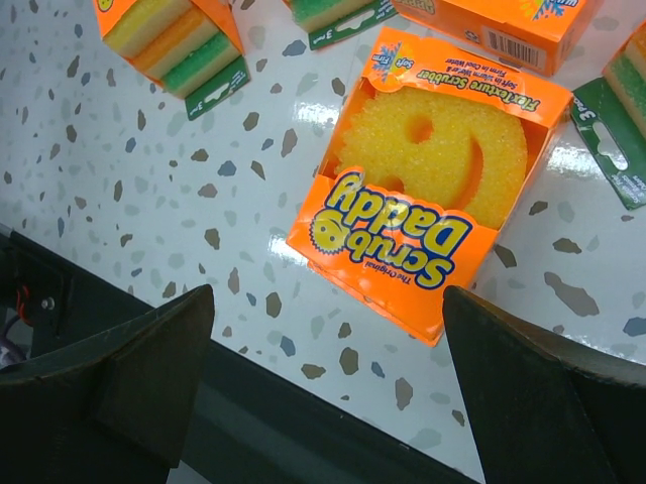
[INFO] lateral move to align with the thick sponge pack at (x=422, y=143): 1.9 inches to the right
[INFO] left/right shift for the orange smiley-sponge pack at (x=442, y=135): 2.2 inches to the right
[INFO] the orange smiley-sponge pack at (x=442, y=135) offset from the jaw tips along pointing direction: 3.5 inches
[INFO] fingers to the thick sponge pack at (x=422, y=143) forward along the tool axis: 3.5 inches
